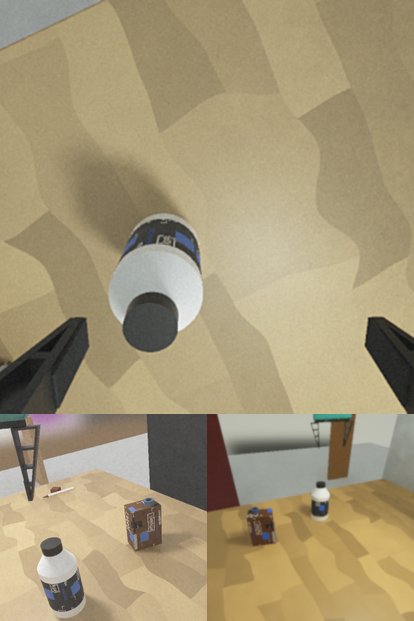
1. Tell me the distance from the viewpoint to the bottle at (157, 282).
A: 119 mm
B: 412 mm
C: 222 mm
D: 764 mm
C
2. Depth reading at the spot at pixel (321, 410)?
A: 378 mm
B: 199 mm
C: 105 mm
A
3. Depth-wise, the spot at pixel (175, 380) or the spot at pixel (355, 43): which comes first?
A: the spot at pixel (175, 380)
B: the spot at pixel (355, 43)
B
4. Range to the spot at pixel (136, 323)?
A: 432 mm
B: 206 mm
C: 909 mm
D: 98 mm
B
5. Which object, the spot at pixel (170, 79) or the spot at pixel (225, 329), has more distance to the camera?
A: the spot at pixel (170, 79)
B: the spot at pixel (225, 329)
B
6. How far away does the spot at pixel (375, 192) sit from the point where this was shot?
A: 167 mm
B: 324 mm
C: 629 mm
B
7. How far is the bottle at (157, 282) from the spot at pixel (355, 43)?
A: 233 mm
B: 65 mm
C: 153 mm
D: 100 mm
A
